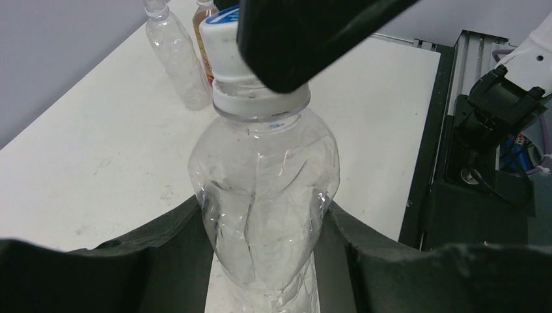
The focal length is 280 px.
the spot at (359, 147) or the spot at (431, 64) farther away ... The spot at (431, 64).
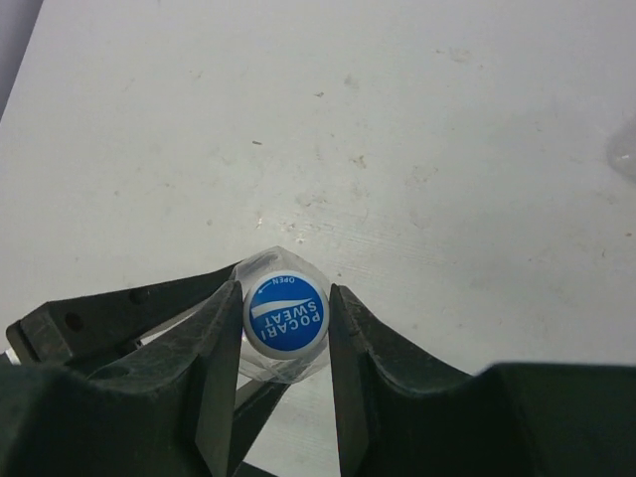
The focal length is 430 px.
the spot at (130, 249) or the spot at (567, 239) farther away ... The spot at (130, 249).
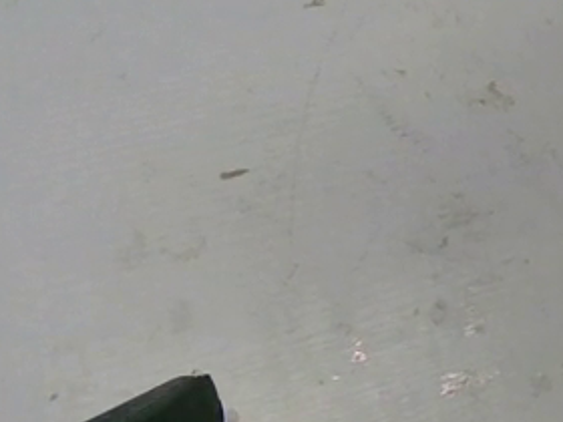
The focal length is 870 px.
the spot at (27, 3) or the spot at (401, 302) farther away ... The spot at (27, 3).
